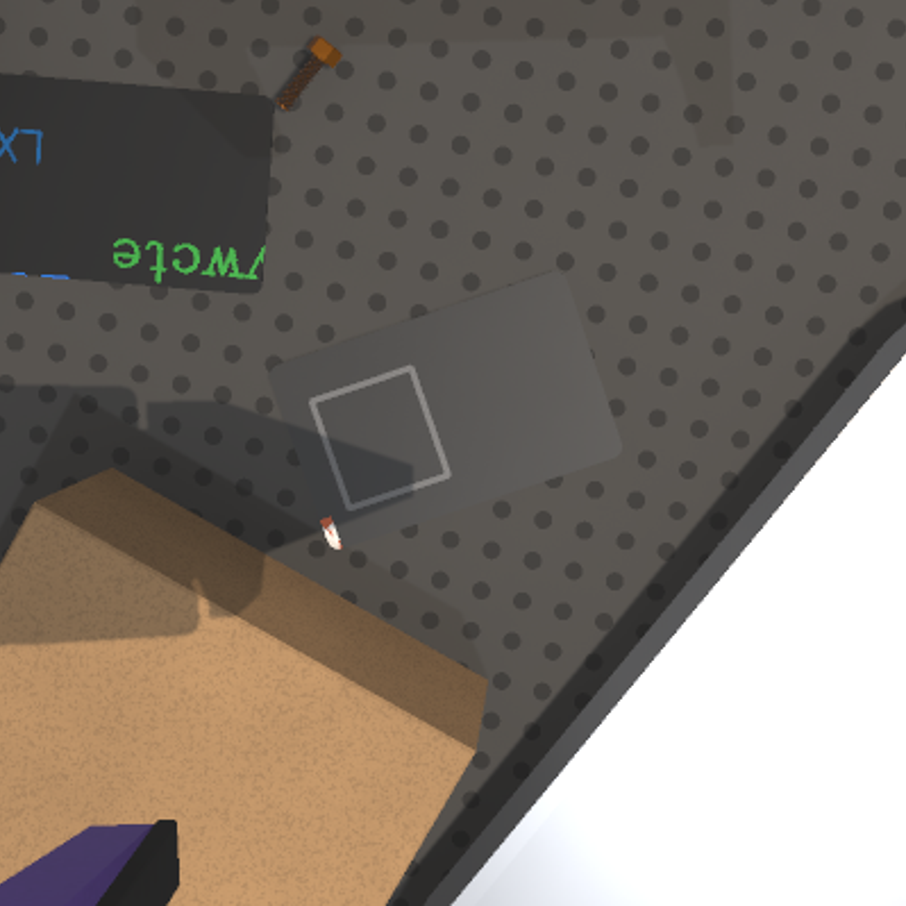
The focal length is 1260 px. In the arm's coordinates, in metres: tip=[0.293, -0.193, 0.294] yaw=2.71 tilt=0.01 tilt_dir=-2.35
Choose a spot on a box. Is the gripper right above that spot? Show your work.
Box: pixel (166, 718)
Where the gripper would land: (603, 481)
Gap right in the image: about -0.107 m
Gap up in the image: about -0.046 m
Image right, in the arm's axes = (cos(yaw), sin(yaw)) = (cos(2.71), sin(2.71)) = (-0.908, 0.418)
Image up, in the arm's axes = (-sin(yaw), cos(yaw)) = (-0.418, -0.908)
Move = gap right * image right + gap up * image up = -0.107 * (-0.908, 0.418) + (-0.046) * (-0.418, -0.908) = (0.116, -0.003) m
New position = tip + move = (0.293, -0.193) + (0.116, -0.003) = (0.409, -0.196) m
Distance to move = sqrt(0.116^2 + (-0.003)^2) = 0.116 m
Lined up (within 0.02 m)? 0.116 >= 0.02, so no
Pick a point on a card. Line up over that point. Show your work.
Card: pixel (112, 182)
Where the gripper would land: (603, 481)
Gap right in the image: about -0.132 m
Gap up in the image: about 0.084 m
Image right, in the arm's axes = (cos(yaw), sin(yaw)) = (cos(2.71), sin(2.71)) = (-0.908, 0.418)
Image up, in the arm's axes = (-sin(yaw), cos(yaw)) = (-0.418, -0.908)
Move = gap right * image right + gap up * image up = -0.132 * (-0.908, 0.418) + 0.084 * (-0.418, -0.908) = (0.085, -0.131) m
New position = tip + move = (0.293, -0.193) + (0.085, -0.131) = (0.378, -0.324) m
Distance to move = sqrt(0.085^2 + (-0.131)^2) = 0.156 m
Lined up before moving (within 0.02 m)? 0.156 >= 0.02, so no
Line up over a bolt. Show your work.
Bolt: pixel (309, 69)
Where the gripper would land: (603, 481)
Gap right in the image: about -0.077 m
Gap up in the image: about 0.113 m
Image right, in the arm's axes = (cos(yaw), sin(yaw)) = (cos(2.71), sin(2.71)) = (-0.908, 0.418)
Image up, in the arm's axes = (-sin(yaw), cos(yaw)) = (-0.418, -0.908)
Move = gap right * image right + gap up * image up = -0.077 * (-0.908, 0.418) + 0.113 * (-0.418, -0.908) = (0.023, -0.135) m
New position = tip + move = (0.293, -0.193) + (0.023, -0.135) = (0.316, -0.328) m
Distance to move = sqrt(0.023^2 + (-0.135)^2) = 0.137 m
Lined up before moving (within 0.02 m)? 0.137 >= 0.02, so no
